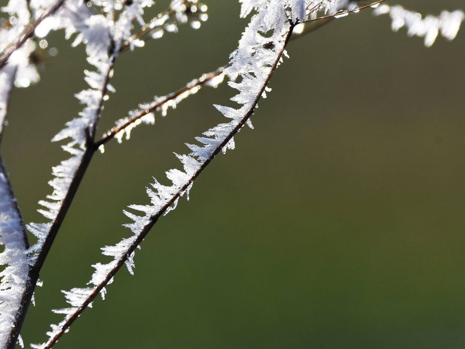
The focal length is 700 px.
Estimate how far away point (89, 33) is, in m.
0.141
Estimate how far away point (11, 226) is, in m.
0.147
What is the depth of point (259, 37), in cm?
15.2
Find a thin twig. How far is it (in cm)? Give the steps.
Position in the image: (159, 104)
Endpoints: (95, 143), (225, 66)
Apparent span = √((225 - 95)² + (143 - 66)²) = 151 px
Physical span ≈ 3.2 cm
Depth = focal length × physical span / apparent span = 700 × 3.2 / 151 = 14.8 cm
